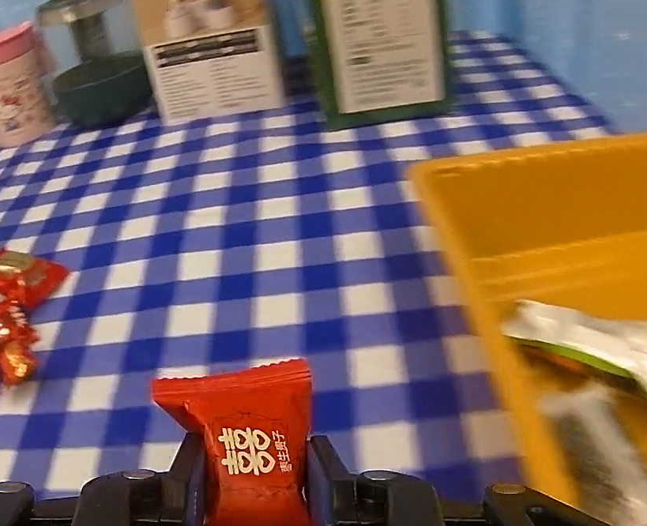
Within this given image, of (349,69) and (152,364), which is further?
(349,69)

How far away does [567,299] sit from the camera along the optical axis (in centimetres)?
34.2

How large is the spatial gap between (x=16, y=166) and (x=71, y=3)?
7.67 inches

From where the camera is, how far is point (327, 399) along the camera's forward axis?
30.7 cm

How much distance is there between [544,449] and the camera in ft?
0.647

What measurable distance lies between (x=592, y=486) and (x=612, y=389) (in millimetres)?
65

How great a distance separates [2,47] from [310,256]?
480 mm

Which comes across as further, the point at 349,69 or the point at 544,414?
the point at 349,69

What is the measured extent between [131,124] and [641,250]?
532 mm

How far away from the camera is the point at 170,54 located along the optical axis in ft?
1.864

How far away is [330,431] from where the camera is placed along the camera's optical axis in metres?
0.291

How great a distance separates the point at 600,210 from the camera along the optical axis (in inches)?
14.61

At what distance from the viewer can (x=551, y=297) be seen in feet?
1.130

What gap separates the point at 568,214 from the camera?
370 mm

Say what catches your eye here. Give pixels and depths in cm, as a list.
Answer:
- orange bin (614, 203): 37.0 cm
- white-and-green packet (614, 349): 27.2 cm
- red packet (254, 457): 13.0 cm

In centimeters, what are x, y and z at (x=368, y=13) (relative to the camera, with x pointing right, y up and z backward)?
(4.3, 21.4, -47.8)

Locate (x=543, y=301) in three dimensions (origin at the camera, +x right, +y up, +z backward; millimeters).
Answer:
(134, -21, -342)

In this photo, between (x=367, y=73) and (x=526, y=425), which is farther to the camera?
(x=367, y=73)
